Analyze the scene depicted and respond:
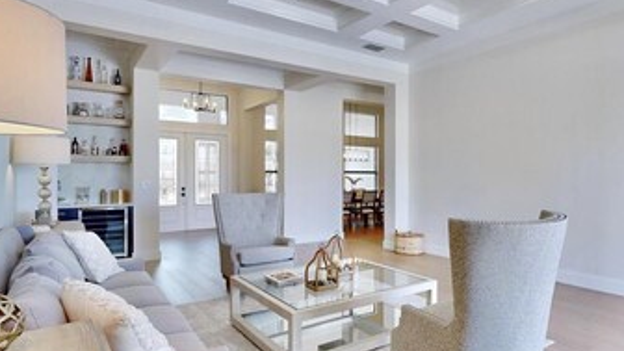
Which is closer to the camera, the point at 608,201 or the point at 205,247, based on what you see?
the point at 608,201

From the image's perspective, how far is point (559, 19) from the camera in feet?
13.7

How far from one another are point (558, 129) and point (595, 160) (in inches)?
22.0

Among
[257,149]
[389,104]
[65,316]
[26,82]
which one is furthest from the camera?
[257,149]

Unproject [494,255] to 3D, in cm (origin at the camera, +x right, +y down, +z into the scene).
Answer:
(78, 34, 173)

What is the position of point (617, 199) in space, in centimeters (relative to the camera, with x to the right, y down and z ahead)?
(298, 24, 372)

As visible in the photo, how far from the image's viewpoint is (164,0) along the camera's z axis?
471cm

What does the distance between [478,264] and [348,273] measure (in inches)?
71.8

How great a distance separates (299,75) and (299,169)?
5.32 feet

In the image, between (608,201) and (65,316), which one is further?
(608,201)

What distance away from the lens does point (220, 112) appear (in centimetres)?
996

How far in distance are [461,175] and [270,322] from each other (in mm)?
3380

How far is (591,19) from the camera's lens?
3.91 metres

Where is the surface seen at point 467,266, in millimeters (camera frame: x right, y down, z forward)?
(672, 390, 1779)

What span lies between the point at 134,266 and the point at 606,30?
189 inches

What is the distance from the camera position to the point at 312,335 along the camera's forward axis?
10.4ft

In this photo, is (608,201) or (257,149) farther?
(257,149)

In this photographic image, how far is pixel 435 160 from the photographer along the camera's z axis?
242 inches

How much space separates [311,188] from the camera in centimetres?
795

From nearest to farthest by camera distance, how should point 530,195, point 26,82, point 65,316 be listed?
1. point 26,82
2. point 65,316
3. point 530,195

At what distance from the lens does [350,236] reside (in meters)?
8.38

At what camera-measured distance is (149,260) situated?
21.0 feet

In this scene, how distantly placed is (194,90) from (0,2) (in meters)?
8.80
